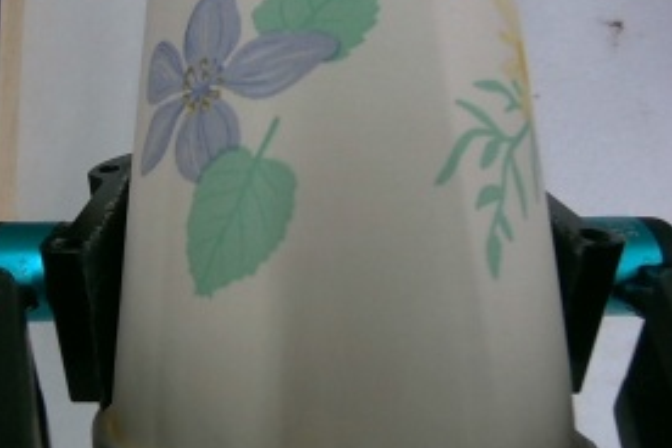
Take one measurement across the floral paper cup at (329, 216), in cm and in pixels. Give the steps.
Actual size ≈ 6.2 cm
Edge pixels: (127, 216), (549, 216)
Size in pixels = 549 - 127 = 422 px
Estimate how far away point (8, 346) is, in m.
0.06
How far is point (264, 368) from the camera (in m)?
0.06
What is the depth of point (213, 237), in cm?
6.9
